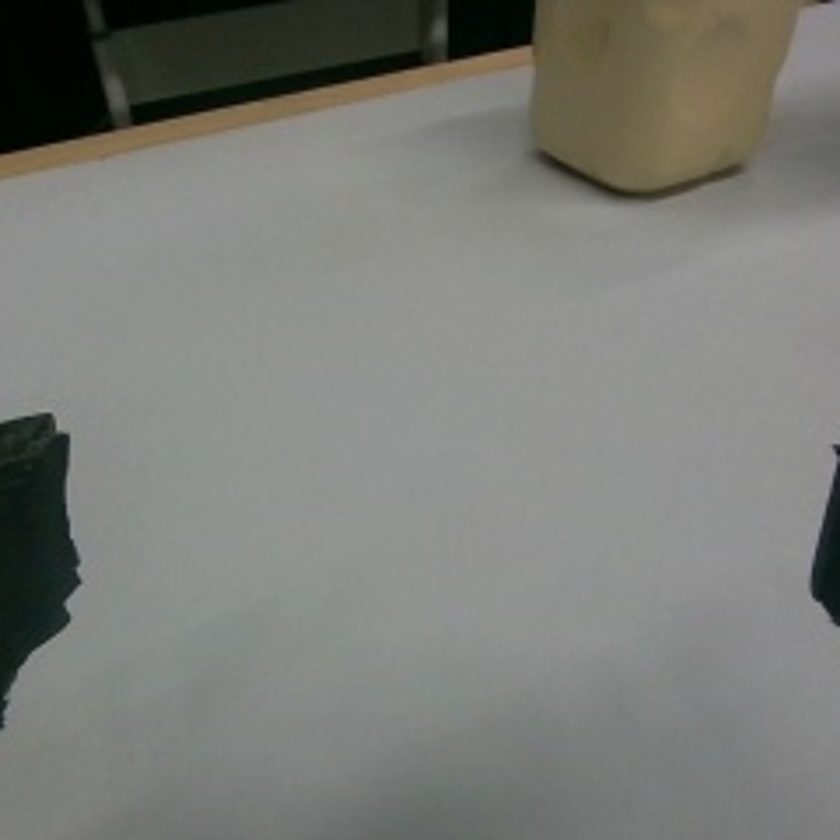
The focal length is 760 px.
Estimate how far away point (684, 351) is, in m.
0.241
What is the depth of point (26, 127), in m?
1.511
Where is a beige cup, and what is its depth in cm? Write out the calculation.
Pixel: (656, 68)
Edge pixels: (533, 96), (771, 96)
Size in pixels = 771 - 533 = 238 px
Real size ≈ 9.7 cm
Distance = focal length × real size / size in pixels = 760 × 9.7 / 238 = 31.0 cm
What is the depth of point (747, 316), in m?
0.254
